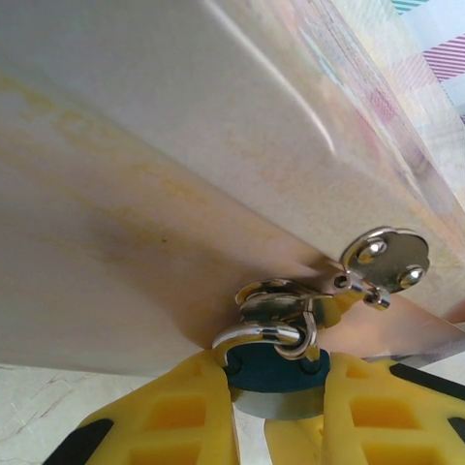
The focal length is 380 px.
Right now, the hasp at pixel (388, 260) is 4 centimetres from the gripper tips.
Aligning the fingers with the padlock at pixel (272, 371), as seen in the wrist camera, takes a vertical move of 1 centimetre up.
